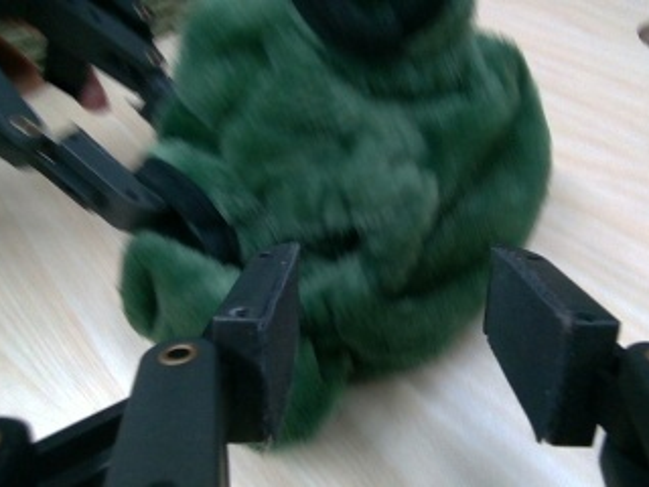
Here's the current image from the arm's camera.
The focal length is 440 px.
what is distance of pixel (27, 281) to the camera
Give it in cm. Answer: 22.7
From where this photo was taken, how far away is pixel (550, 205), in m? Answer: 0.220
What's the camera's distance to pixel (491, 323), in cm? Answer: 10.1
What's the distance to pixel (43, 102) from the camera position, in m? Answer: 0.322
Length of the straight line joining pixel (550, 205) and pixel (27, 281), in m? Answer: 0.267
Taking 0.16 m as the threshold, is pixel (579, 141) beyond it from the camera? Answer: yep
